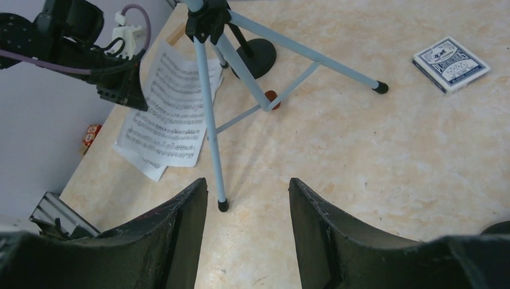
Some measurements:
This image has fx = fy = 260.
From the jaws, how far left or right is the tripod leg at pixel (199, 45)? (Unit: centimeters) left 6.5 centimeters
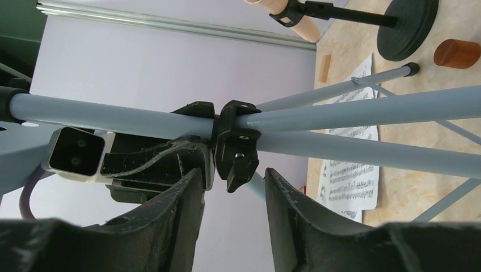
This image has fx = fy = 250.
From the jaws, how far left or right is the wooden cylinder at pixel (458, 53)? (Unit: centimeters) right 24.3 centimeters
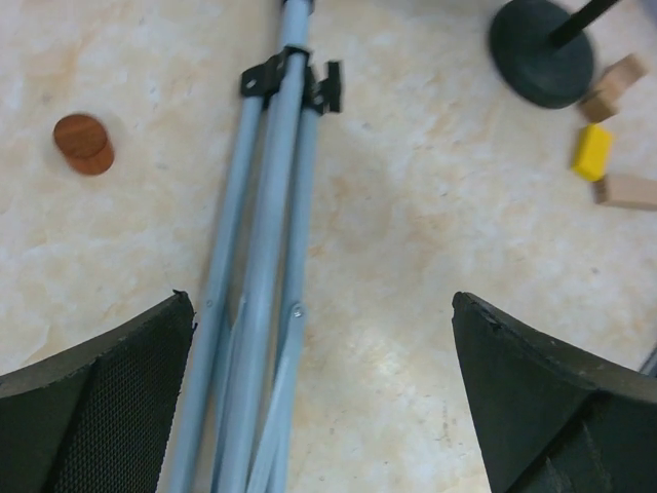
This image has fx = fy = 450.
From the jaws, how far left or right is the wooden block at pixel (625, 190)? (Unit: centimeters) right 27.3 centimeters
